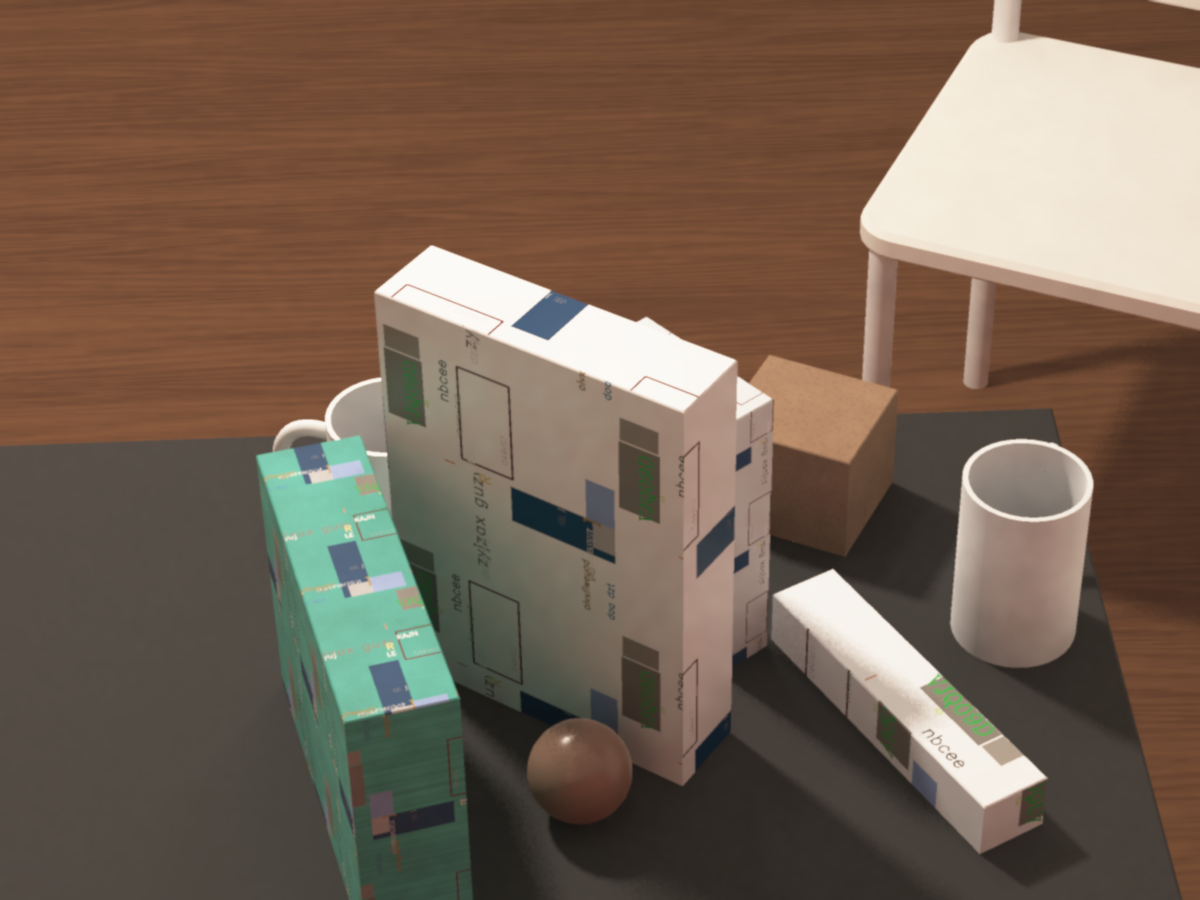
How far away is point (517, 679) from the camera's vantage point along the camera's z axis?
5.222ft

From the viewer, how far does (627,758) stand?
4.992 ft

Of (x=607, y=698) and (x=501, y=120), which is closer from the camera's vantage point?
(x=607, y=698)

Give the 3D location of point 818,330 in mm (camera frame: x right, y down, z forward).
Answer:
(260, -142, 3372)

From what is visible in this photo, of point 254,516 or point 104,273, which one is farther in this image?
point 104,273

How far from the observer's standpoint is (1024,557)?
62.11 inches

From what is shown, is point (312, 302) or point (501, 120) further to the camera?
point (501, 120)

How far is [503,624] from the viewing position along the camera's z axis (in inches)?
61.87

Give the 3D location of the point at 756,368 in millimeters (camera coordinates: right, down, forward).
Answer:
(183, -95, 3315)

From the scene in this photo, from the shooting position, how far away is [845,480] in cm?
167.1

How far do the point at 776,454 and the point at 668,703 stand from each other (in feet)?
0.711

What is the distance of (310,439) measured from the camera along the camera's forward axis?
5.921 feet

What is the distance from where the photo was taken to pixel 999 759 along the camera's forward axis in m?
1.522

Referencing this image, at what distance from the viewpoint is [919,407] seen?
10.672 ft

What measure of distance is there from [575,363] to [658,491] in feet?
0.255

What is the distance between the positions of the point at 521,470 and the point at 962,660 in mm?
310

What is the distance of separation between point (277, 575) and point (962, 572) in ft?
1.279
